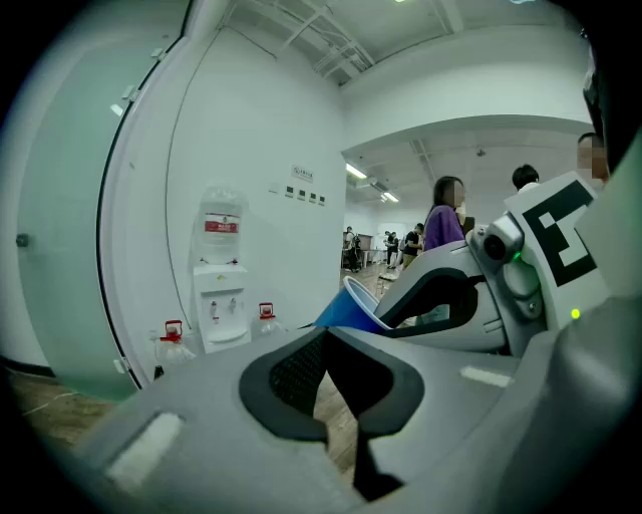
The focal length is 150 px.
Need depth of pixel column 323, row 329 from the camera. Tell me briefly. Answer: Looking through the camera, pixel column 323, row 329 is about 10.3 centimetres away.
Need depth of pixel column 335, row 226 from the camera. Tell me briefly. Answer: Looking through the camera, pixel column 335, row 226 is about 173.1 centimetres away.
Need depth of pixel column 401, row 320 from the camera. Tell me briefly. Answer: Looking through the camera, pixel column 401, row 320 is about 11.7 centimetres away.
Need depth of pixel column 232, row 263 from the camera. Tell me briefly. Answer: Looking through the camera, pixel column 232, row 263 is about 84.7 centimetres away.
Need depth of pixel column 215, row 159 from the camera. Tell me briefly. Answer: Looking through the camera, pixel column 215, row 159 is about 79.6 centimetres away.
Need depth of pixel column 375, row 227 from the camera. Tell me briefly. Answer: Looking through the camera, pixel column 375, row 227 is about 578.5 centimetres away.
